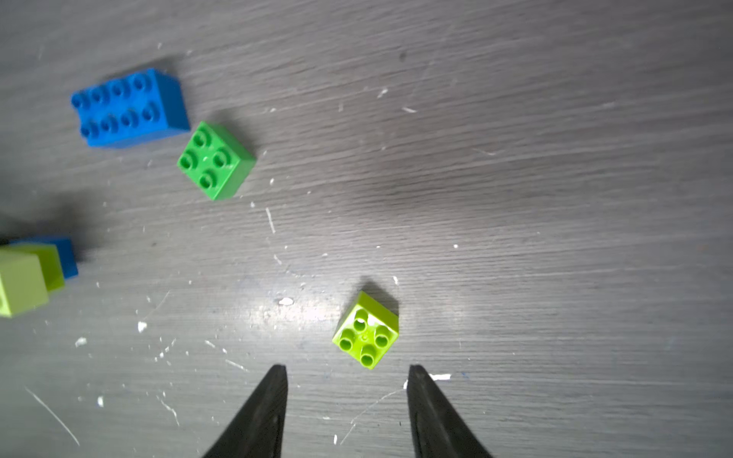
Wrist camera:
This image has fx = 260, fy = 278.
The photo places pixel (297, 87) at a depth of 0.157 m.
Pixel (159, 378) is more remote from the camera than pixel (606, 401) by 0.072 m.
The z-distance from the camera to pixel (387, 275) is 0.170 m.
